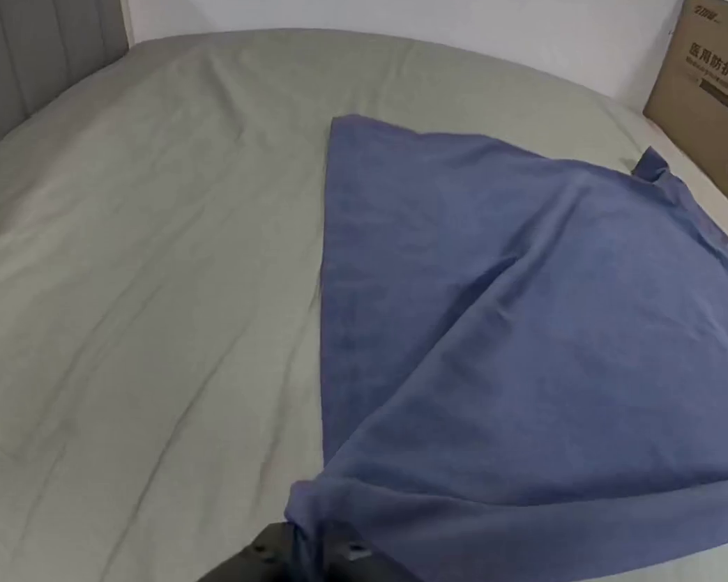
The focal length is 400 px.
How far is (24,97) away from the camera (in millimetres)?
468

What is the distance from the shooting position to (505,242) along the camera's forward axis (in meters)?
0.324

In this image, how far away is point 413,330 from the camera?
24.3 cm

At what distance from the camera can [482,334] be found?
9.48 inches

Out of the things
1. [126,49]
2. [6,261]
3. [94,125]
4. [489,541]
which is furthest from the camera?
[126,49]

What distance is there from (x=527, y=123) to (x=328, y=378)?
0.546 metres

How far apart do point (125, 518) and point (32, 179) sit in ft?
1.328

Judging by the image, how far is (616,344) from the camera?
0.263 m

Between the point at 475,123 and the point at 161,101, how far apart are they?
433mm

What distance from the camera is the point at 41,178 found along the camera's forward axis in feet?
1.098

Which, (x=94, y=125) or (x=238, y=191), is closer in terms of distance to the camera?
(x=238, y=191)

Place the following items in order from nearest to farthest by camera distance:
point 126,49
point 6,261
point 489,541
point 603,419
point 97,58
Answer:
point 489,541 → point 603,419 → point 6,261 → point 97,58 → point 126,49

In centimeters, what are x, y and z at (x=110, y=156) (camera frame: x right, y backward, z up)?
(-26.7, -36.4, 16.1)

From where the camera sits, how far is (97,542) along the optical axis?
5.04 inches

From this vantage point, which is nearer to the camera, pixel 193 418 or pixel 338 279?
pixel 193 418

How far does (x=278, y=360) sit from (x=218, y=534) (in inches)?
3.94

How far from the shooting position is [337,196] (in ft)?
1.088

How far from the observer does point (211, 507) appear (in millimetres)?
153

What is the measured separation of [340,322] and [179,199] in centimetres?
18.8

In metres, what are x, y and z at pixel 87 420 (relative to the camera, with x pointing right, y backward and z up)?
(-0.148, -0.169, -0.065)

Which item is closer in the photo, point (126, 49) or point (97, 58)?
point (97, 58)

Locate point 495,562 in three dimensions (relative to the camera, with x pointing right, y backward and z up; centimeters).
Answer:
(6.2, -13.9, -11.3)

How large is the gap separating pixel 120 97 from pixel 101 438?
1.848 ft
